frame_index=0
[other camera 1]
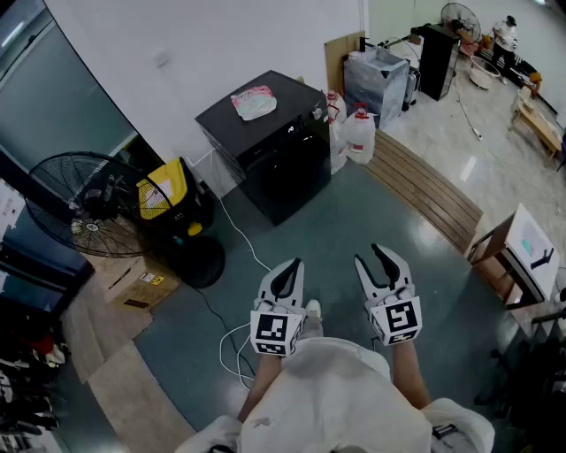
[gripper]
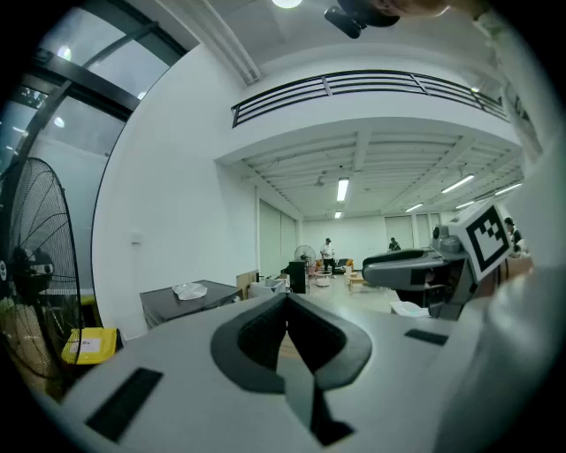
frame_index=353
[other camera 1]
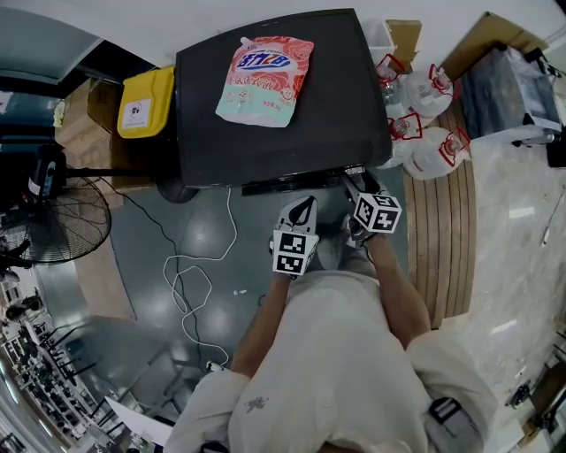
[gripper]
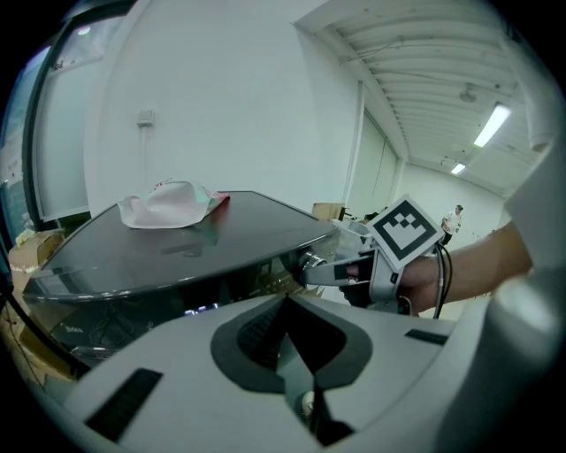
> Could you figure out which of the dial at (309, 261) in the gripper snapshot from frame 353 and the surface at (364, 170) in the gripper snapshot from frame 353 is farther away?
The surface at (364, 170) in the gripper snapshot from frame 353.
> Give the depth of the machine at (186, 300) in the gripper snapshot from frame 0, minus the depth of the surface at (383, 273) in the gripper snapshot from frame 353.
0.54 meters.
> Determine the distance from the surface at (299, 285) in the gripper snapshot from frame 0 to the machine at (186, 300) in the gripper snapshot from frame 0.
2.75 meters.
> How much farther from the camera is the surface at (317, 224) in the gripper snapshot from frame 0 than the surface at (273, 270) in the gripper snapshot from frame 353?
5.72 meters.
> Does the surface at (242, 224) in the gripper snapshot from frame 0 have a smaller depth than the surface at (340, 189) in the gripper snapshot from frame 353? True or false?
False.
